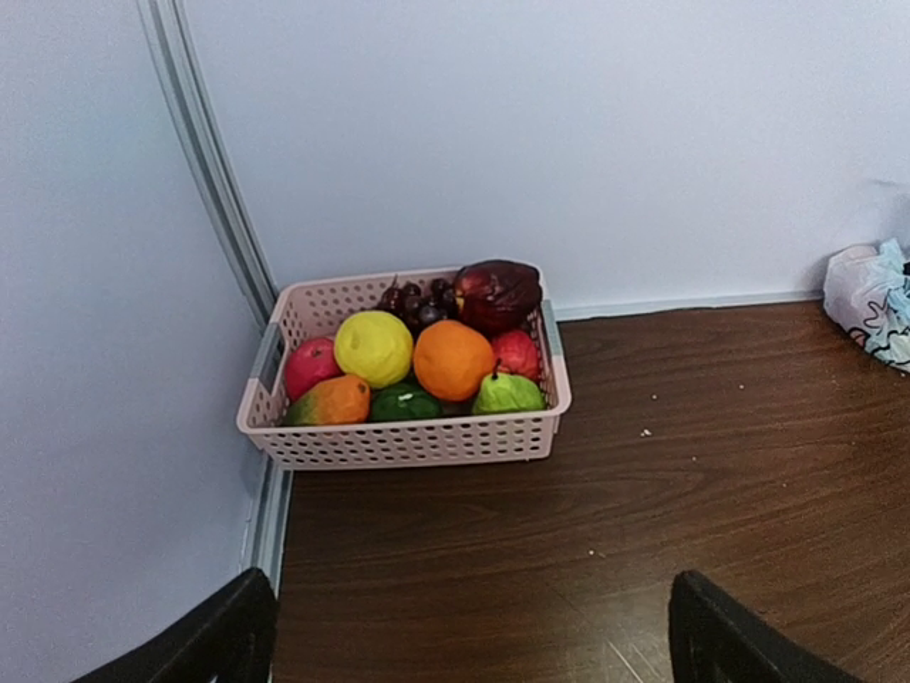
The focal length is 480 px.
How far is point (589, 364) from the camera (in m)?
0.524
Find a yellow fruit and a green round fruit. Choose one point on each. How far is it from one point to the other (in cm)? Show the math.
Yellow fruit: pixel (374, 345), depth ≈ 42.9 cm
Green round fruit: pixel (403, 401), depth ≈ 43.4 cm
Offset across the image ≈ 5.8 cm
Depth offset = 43.4 - 42.9 = 0.5 cm
Straight-line distance = √(offset across the image² + depth offset²) = √(5.8² + 0.5²) = 5.8 cm
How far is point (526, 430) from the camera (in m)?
0.402
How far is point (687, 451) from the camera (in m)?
0.434
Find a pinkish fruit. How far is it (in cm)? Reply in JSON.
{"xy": [310, 363], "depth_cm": 45.8}
